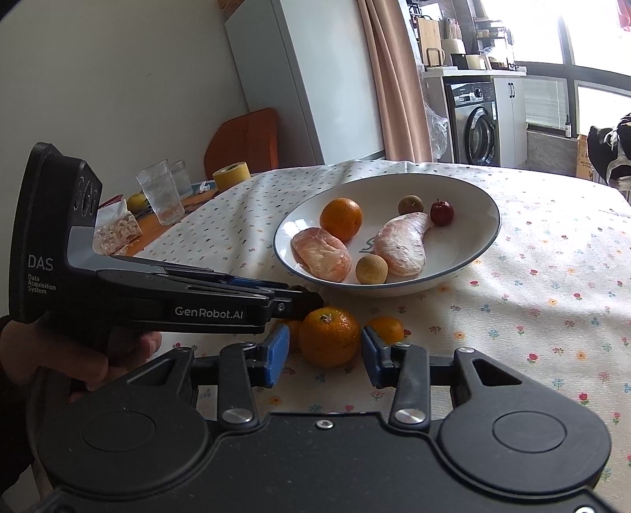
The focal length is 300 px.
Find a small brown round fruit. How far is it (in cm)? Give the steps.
Position in the image: (371, 269)
Opposite edges: (355, 269), (387, 269)
Span in pixels = 387 - 355 = 32 px
Physical span ~ 2.5 cm
Depth = focal length * physical span / span in pixels = 300 * 2.5 / 32 = 23.4 cm
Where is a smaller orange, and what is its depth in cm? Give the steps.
Position in the image: (340, 218)
Opposite edges: (325, 206), (359, 229)
Span in pixels = sqrt((359 - 325)**2 + (229 - 206)**2) = 41 px
Physical span ~ 4.0 cm
Depth = focal length * physical span / span in pixels = 300 * 4.0 / 41 = 29.3 cm
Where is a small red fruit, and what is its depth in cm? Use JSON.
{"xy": [441, 212], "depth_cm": 27.2}
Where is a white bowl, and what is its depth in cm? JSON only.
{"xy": [452, 246], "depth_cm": 24.6}
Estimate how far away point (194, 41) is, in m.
1.034
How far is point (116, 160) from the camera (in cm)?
104.2
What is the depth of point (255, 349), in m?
0.098
